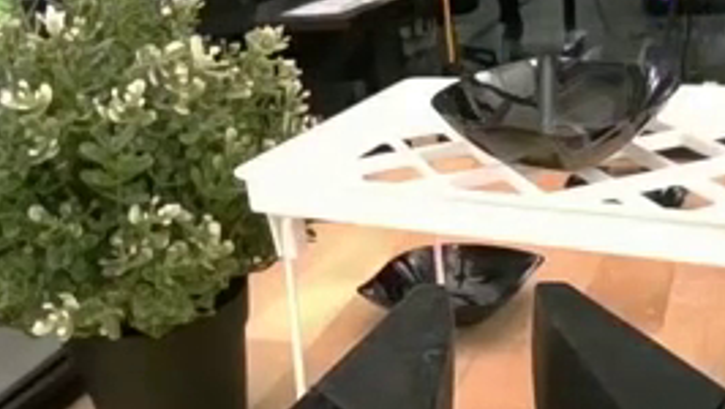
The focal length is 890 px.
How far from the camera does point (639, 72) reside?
305 millimetres

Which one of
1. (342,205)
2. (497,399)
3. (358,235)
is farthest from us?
(358,235)

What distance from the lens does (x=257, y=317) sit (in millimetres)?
538

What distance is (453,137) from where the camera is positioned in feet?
1.084

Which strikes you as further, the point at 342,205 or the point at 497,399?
the point at 497,399

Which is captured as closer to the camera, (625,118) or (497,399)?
(625,118)

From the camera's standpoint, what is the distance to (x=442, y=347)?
86 millimetres

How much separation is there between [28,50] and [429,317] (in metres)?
0.278

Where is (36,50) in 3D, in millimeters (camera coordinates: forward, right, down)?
(330, -119, -57)

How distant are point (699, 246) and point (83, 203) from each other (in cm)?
20.9

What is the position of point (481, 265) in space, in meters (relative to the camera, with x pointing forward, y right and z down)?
(0.515, 0.070, 0.035)

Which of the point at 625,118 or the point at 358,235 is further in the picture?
the point at 358,235

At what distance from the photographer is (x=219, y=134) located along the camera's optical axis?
0.330m

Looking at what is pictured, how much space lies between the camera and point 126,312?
332mm

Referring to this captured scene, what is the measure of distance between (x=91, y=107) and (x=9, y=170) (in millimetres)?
35

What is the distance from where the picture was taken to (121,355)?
1.211 feet

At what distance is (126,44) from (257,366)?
20.8 cm

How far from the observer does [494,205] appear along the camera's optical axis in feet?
0.864

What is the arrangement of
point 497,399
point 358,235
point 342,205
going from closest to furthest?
point 342,205 < point 497,399 < point 358,235

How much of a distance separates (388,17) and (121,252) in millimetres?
2218

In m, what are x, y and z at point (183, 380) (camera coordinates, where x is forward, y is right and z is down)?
(0.379, -0.075, 0.074)

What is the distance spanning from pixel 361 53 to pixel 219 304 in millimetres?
2063

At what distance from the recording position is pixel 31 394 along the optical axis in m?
0.474
